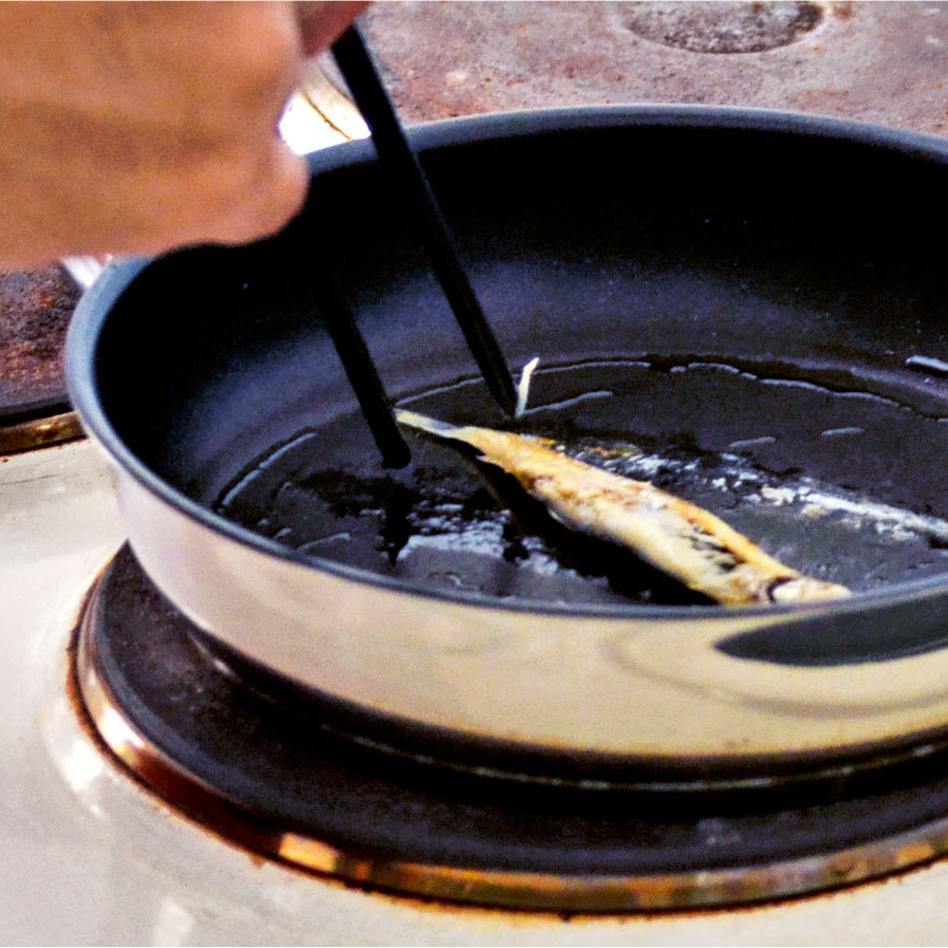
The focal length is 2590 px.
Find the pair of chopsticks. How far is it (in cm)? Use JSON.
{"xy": [432, 244], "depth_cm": 55.7}
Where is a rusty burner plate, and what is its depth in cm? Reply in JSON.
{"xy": [534, 819], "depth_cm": 48.8}
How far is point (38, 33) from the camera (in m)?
0.463
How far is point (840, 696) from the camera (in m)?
0.463
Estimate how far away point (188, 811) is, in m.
0.497
